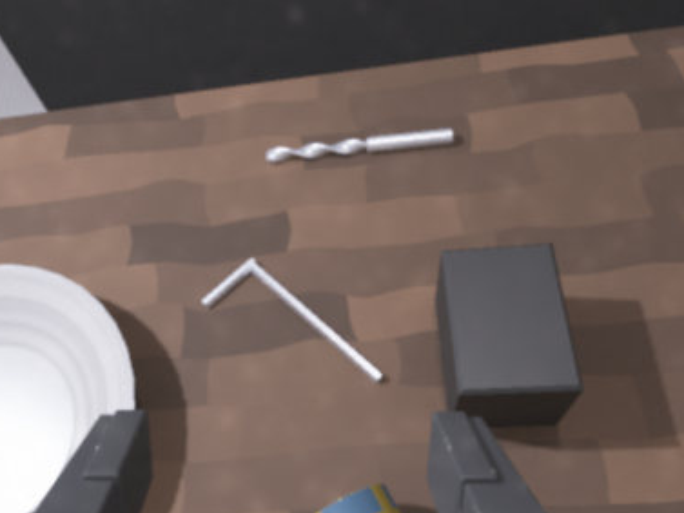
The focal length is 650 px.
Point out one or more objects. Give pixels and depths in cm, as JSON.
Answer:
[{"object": "block", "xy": [505, 336], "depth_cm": 22.5}, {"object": "hex key", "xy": [300, 310], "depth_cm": 27.7}]

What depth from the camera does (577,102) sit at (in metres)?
0.33

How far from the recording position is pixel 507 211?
30.2 cm

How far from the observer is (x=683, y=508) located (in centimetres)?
23.1

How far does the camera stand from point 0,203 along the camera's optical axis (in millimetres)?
325

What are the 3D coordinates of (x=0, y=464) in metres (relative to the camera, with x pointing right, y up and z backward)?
(-0.140, -0.086, -0.247)

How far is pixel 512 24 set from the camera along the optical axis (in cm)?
79.2

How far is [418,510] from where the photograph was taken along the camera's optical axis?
0.23m

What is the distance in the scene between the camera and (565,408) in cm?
23.0

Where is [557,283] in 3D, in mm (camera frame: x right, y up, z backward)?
(74, -10, -234)

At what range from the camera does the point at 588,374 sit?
259 mm
